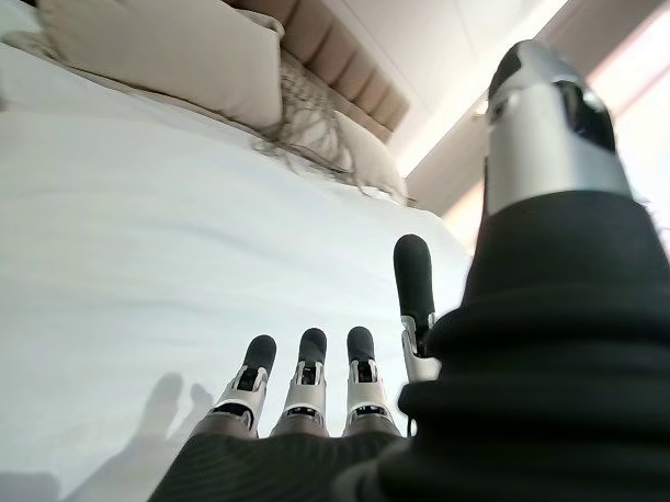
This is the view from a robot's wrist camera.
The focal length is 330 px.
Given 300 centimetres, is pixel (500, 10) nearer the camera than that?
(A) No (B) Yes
(B) Yes
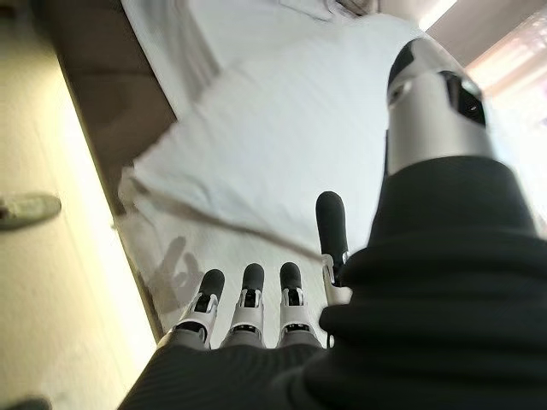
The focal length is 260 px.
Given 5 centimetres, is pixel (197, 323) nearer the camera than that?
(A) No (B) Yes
(A) No
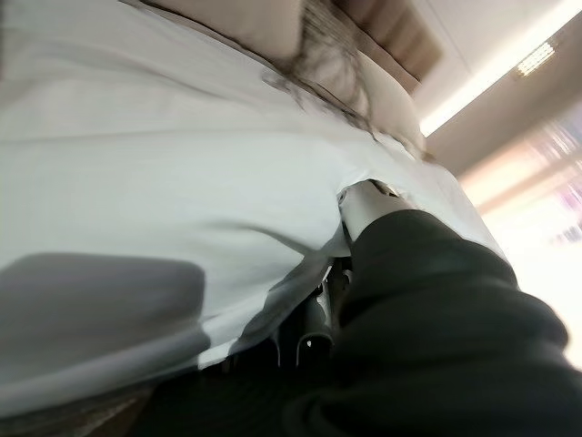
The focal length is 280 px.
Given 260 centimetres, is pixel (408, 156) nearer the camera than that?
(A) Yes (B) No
(A) Yes
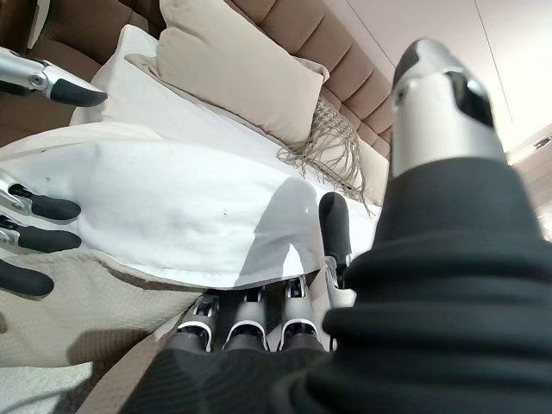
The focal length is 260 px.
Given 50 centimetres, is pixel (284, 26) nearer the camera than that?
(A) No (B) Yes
(A) No
